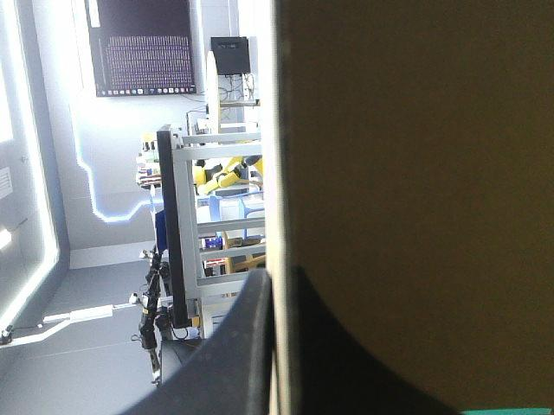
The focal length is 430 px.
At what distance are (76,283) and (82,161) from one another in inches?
68.95

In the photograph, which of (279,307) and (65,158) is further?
(65,158)

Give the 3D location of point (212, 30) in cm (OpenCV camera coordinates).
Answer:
(-92.0, -234.1, 646.1)

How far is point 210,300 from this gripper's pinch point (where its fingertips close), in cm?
209.4

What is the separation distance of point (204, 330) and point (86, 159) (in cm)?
489.8

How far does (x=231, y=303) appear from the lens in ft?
7.11

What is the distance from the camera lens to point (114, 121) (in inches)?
247.04

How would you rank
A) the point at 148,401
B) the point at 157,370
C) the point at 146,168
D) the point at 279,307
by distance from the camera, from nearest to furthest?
1. the point at 148,401
2. the point at 279,307
3. the point at 157,370
4. the point at 146,168

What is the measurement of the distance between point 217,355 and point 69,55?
6707mm

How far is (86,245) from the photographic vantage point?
6.52 meters

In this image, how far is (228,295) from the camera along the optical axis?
7.161 ft

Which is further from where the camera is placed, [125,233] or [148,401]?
[125,233]

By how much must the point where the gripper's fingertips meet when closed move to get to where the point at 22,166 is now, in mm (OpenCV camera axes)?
(-3149, -280, 5311)

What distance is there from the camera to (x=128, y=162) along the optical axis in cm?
644.6

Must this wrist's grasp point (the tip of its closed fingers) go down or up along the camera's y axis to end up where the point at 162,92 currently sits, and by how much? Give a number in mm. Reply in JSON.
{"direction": "up", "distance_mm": 1430}

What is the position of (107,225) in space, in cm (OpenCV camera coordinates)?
(-252.4, 59.6, 654.7)

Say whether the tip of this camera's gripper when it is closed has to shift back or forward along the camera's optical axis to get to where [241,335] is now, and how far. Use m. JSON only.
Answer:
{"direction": "back", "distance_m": 0.038}

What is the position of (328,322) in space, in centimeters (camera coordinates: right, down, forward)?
(1.1, 2.7, 8.6)

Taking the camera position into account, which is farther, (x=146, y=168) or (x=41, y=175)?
(x=41, y=175)

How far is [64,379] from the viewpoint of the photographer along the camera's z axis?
446.4 centimetres

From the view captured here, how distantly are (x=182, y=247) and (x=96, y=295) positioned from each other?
459.3 centimetres

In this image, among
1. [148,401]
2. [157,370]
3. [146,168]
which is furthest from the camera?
[146,168]

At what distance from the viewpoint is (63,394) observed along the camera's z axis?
4252 mm

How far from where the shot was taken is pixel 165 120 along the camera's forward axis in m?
6.45

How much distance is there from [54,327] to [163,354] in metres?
0.96

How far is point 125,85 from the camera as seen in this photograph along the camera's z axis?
621.9 centimetres

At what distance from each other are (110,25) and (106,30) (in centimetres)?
8.7
